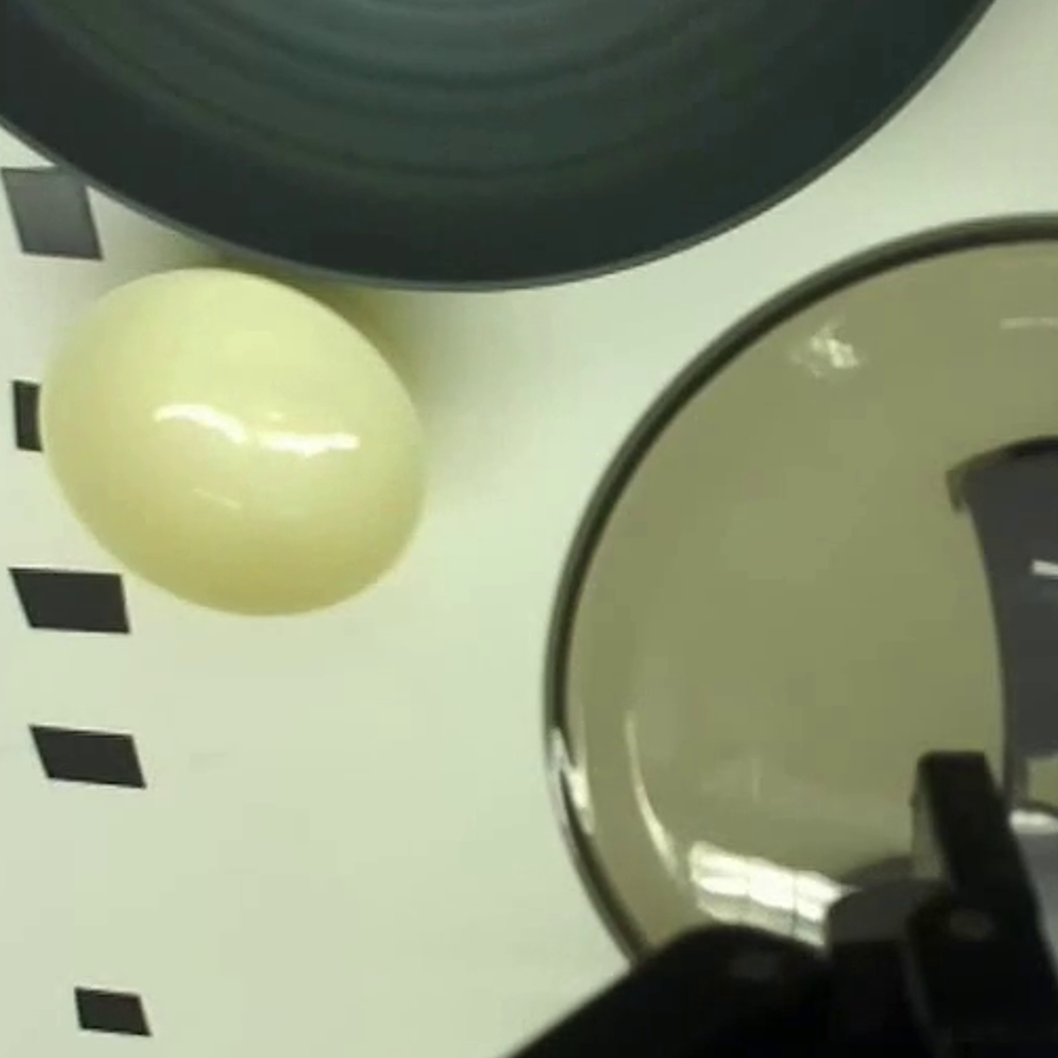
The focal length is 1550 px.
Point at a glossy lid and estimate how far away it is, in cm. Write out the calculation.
Pixel: (1052, 494)
Opposite edges: (1036, 222), (1044, 878)
Size in the image = √((1044 - 1036)² + (878 - 222)²) = 656 px
Real size ≈ 7.2 cm
Depth = focal length × real size / size in the image = 1550 × 7.2 / 656 = 17.0 cm
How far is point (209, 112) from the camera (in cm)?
30.8
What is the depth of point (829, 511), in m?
0.176
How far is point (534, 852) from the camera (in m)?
0.433
